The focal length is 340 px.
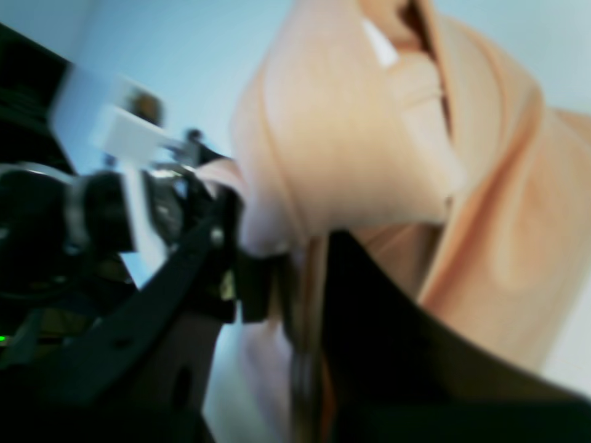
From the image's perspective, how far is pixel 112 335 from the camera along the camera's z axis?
0.187ft

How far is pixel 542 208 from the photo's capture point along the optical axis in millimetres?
188

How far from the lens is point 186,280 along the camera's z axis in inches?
2.90

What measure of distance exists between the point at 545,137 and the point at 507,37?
3.51 inches

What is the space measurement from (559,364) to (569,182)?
3.75 inches

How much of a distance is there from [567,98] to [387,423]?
9.57 inches

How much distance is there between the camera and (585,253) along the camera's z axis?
18.6cm

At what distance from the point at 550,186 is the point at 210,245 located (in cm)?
18.9

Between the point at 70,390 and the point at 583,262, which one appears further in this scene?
the point at 583,262

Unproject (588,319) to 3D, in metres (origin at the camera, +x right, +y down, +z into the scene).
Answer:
(0.149, 0.050, 0.182)

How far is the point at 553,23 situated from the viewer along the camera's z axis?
0.728ft

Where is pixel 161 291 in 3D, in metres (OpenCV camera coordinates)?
(-0.029, 0.015, 0.070)

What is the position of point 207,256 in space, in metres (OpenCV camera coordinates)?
(-0.022, 0.009, 0.083)

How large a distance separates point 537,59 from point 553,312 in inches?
6.08

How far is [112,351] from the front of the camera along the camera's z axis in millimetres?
53

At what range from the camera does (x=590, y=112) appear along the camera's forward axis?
199 millimetres

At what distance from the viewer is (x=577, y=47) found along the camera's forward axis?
211 mm

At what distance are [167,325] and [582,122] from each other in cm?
24.0

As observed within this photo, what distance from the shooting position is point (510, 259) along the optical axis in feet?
0.600

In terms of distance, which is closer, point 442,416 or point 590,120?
point 442,416

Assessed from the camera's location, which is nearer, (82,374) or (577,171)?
(82,374)
